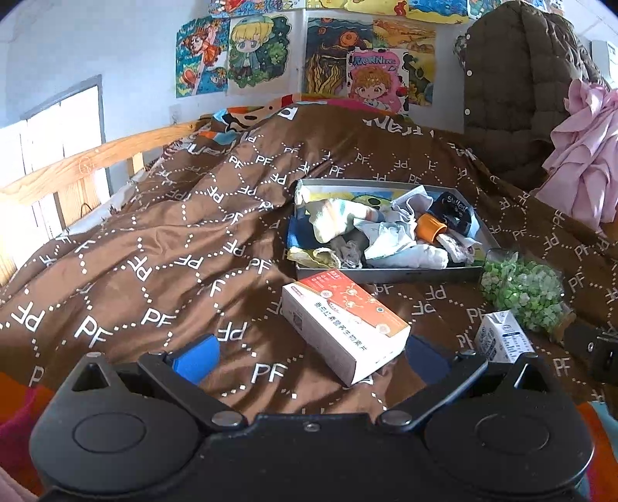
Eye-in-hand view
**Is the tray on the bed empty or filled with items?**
Filled with items.

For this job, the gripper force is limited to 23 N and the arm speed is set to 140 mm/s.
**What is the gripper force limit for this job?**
The gripper force is limited to 23 N.

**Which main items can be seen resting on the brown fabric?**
A grey tray of assorted items, a white and orange box, a small white box and a clear container of green pieces are visible.

**Less than 60 cm between the lens and the point near (429, 227)?**
Yes.

**how far the grey tray near (386, 275) from the point near (429, 227)**
11.0 cm.

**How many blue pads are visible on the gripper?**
Two blue pads.

